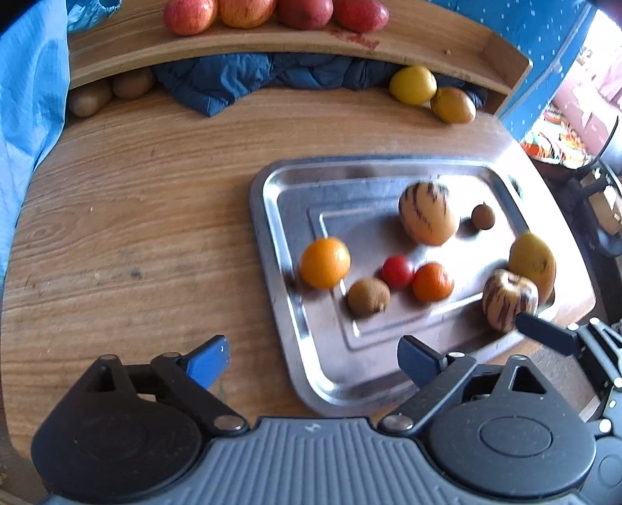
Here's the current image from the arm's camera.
Input: In standard image pixel coordinates, would the check x(the brown kiwi located at (368, 296)) < x(the mango) pass?
Output: yes
Input: Is the x-value of the mango larger than that of the red tomato located at (397, 271) in the image?
Output: yes
Input: If the small kiwi located at (483, 216) drifted to the right in the image and the brown kiwi located at (368, 296) didn't move, would the two get closer horizontally?
Output: no
